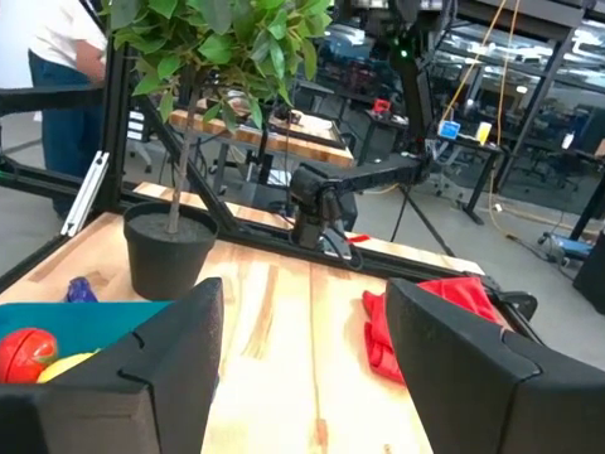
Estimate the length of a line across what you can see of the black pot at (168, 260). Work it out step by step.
True span ≈ 9.5 cm
Edges: (129, 251), (208, 251)
Apparent span = 208 − 129 = 79 px
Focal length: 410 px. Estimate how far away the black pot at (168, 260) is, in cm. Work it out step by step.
Depth = focal length × true span ÷ apparent span = 410 × 9.5 ÷ 79 = 49.3 cm
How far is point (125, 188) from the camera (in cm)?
81.9
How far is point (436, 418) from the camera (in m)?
0.08
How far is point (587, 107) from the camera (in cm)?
416.6
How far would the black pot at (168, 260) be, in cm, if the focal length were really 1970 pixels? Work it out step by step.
Depth = focal length × true span ÷ apparent span = 1970 × 9.5 ÷ 79 = 236.9 cm
